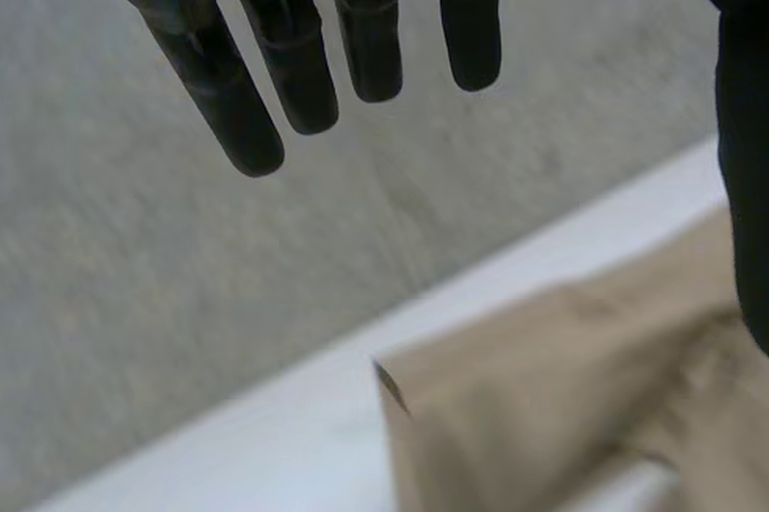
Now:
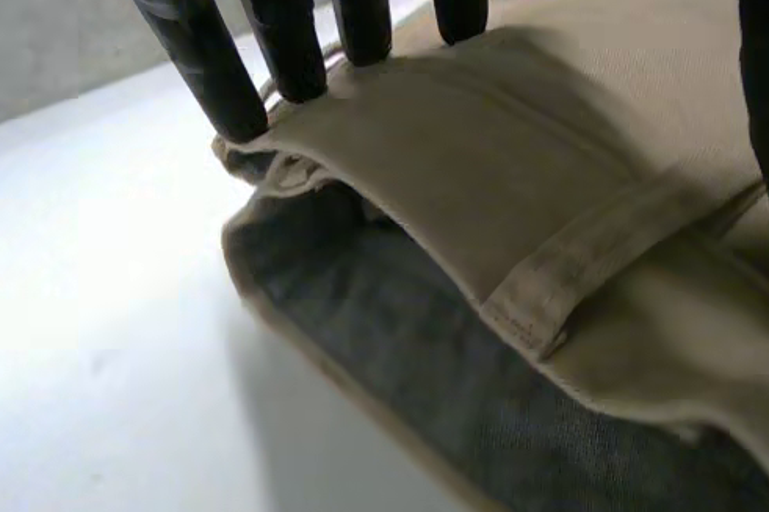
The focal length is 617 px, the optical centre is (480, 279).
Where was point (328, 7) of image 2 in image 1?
[480, 266]
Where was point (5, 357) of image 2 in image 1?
out of view
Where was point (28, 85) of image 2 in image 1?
[234, 375]
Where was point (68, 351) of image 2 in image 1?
out of view
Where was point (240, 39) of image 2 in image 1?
[408, 307]
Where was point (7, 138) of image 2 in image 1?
[221, 430]
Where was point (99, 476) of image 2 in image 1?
out of view
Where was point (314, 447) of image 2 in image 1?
out of view
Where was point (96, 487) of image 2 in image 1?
out of view
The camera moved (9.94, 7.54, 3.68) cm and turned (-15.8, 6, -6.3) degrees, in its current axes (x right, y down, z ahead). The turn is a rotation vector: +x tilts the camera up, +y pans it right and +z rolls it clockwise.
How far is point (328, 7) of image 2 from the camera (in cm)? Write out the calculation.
Same point in image 1: (480, 266)
Lens distortion: small
With the camera's turn undone = (480, 266) rotated by (15.8, -6, 6.3) degrees = (425, 86)
Disparity in x = 425 - 328 = 97 px
Pixels from centre = 425 - 480 = -55 px
Depth = (focal length * move right - pixels from centre * move ahead) / disparity = (617 * 9.94 - (-55) * 3.68) / 97 = (6132.98 - (-202.4)) / 97 = 6335.38 / 97 = 65.3 cm
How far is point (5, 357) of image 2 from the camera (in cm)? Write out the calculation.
Same point in image 1: out of view, so can't triangulate
Estimated depth ~ 33.2 cm
